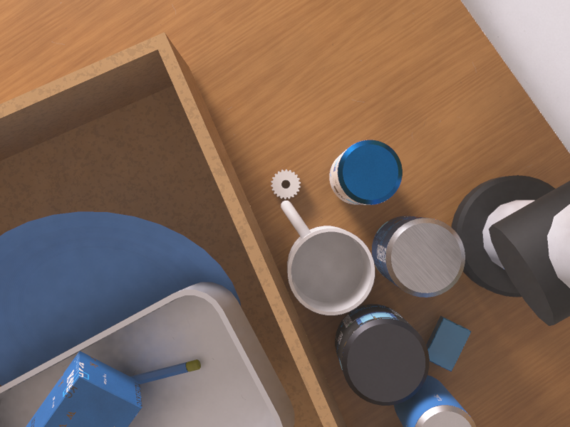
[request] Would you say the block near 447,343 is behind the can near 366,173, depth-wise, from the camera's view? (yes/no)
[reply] Yes.
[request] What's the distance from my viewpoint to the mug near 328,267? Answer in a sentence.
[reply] The camera is 82.0 cm from the mug near 328,267.
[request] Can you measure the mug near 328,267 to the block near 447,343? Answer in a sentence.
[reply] They're about 13.4 cm apart.
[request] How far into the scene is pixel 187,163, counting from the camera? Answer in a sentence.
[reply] It's about 82.0 cm away.
